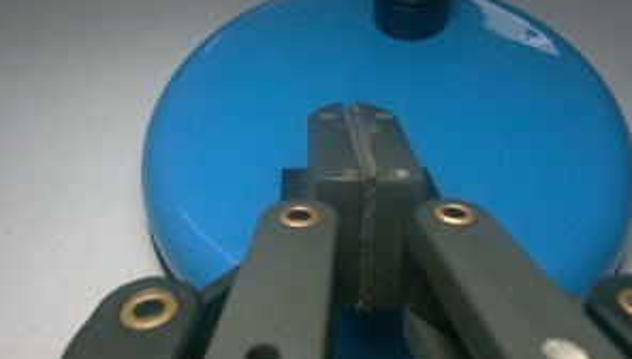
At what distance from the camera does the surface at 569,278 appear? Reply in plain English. From the viewpoint of this photo, the surface at 569,278 is 0.100 m away.
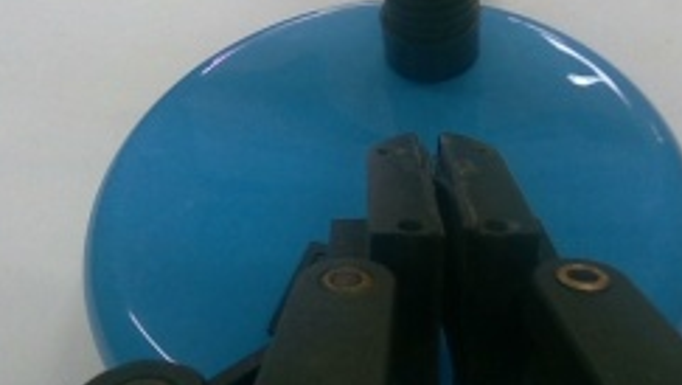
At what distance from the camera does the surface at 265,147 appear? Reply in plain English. From the viewpoint of this photo, the surface at 265,147 is 0.142 m away.
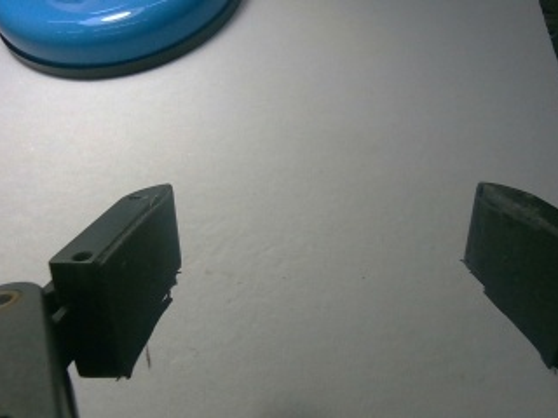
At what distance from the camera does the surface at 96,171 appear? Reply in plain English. From the viewpoint of this photo, the surface at 96,171 is 0.161 m away.
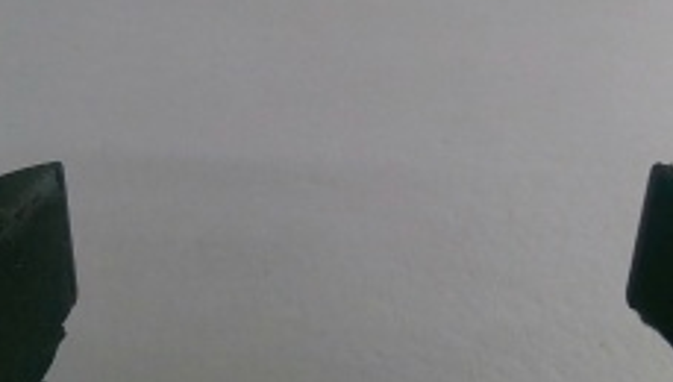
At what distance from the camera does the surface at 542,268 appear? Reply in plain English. From the viewpoint of this photo, the surface at 542,268 is 0.186 m away.
